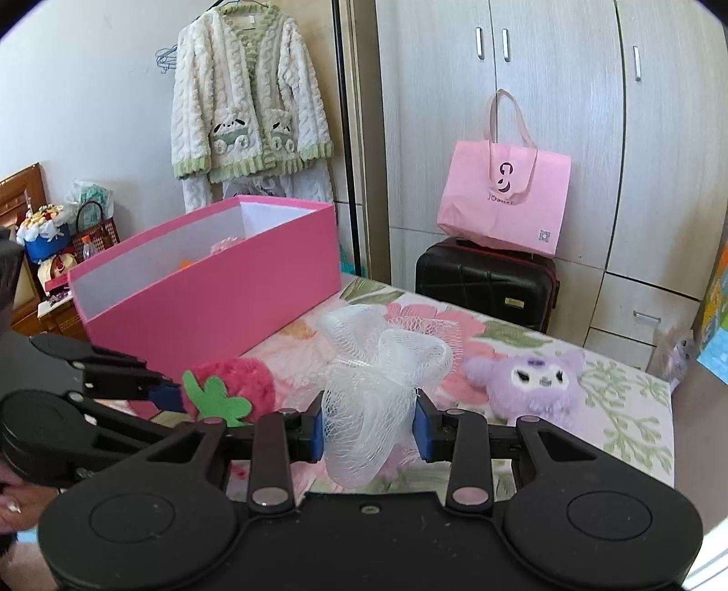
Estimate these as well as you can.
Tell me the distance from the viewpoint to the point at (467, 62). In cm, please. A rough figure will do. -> approximately 68 centimeters
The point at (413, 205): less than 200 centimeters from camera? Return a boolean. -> true
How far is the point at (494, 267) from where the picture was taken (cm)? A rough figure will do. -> approximately 77 centimeters
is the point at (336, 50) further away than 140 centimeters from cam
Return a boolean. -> false
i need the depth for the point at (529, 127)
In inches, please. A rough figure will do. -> approximately 28 inches
